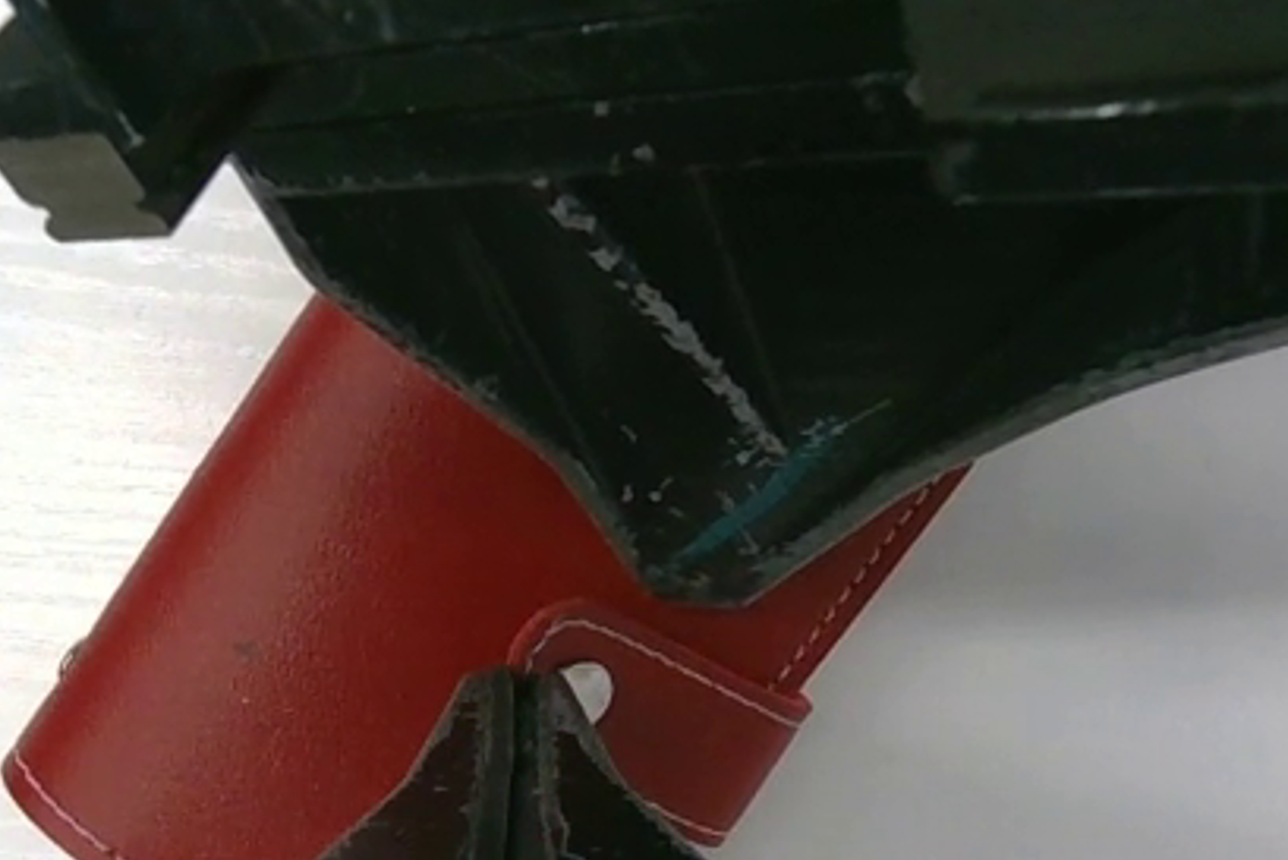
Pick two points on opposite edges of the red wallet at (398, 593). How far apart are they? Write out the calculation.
Physical size ~ 7.5 cm
Endpoints: (201, 467), (740, 812)
Size in the image = sqrt((740 - 201)**2 + (812 - 467)**2) = 640 px
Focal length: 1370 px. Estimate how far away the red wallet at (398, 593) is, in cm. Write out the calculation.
Distance = focal length * physical size / size in the image = 1370 * 7.5 / 640 = 16.1 cm
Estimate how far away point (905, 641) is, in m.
0.186
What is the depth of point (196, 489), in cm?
15.7
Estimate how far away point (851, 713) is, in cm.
18.7
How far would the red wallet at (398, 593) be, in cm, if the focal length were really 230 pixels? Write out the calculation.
Distance = focal length * physical size / size in the image = 230 * 7.5 / 640 = 2.7 cm
